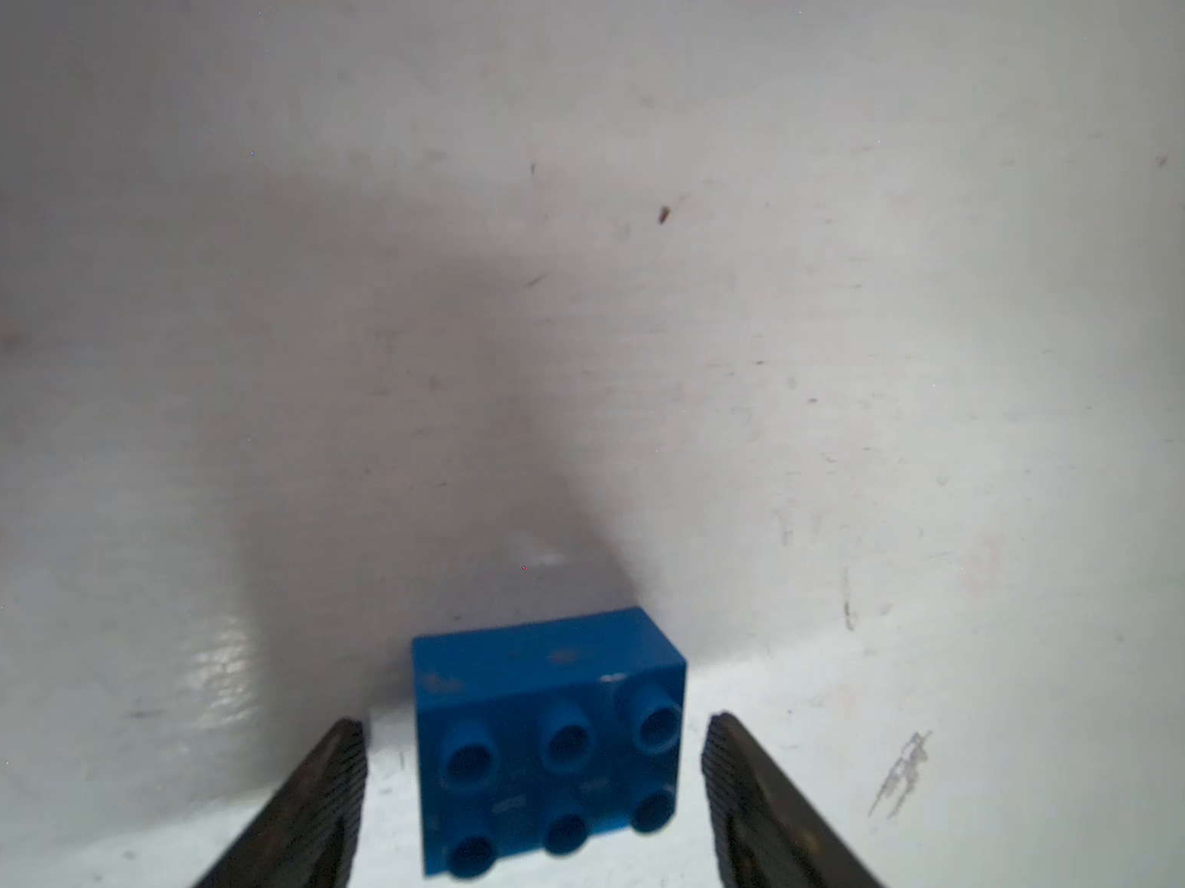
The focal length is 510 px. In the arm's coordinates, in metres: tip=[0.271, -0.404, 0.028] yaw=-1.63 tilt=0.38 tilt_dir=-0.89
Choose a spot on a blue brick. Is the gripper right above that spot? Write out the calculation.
Blue brick: pixel (550, 707)
Where the gripper would land: (530, 738)
Error right in the picture ≈ 0.000 m
Error up in the picture ≈ 0.014 m
Picture right, in the arm's axes = (cos(yaw), sin(yaw)) = (cos(-1.63), sin(-1.63)) = (-0.059, -0.998)
Picture up, in the arm's axes = (-sin(yaw), cos(yaw)) = (0.998, -0.059)
Move = error right · picture right + error up · picture up = 0.000 · (-0.059, -0.998) + 0.014 · (0.998, -0.059) = (0.014, -0.001) m
Target = tip + move = (0.271, -0.404) + (0.014, -0.001) = (0.285, -0.405) m
Length of the move = √(0.014² + (-0.001)²) = 0.014 m
Lined up (within 0.02 m)? 0.014 < 0.02, so yes
